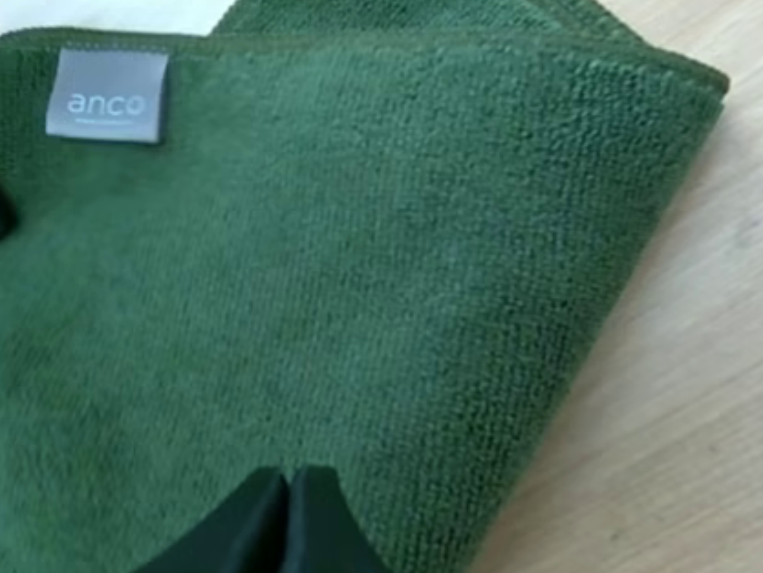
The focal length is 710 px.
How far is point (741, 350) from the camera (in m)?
0.160
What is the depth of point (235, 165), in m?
0.176
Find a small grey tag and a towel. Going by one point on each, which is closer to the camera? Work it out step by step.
Small grey tag: at (108, 92), depth ≈ 19.7 cm
Towel: at (365, 253), depth ≈ 15.5 cm
Comparison: 15.5 < 19.7
Answer: towel
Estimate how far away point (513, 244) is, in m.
0.143
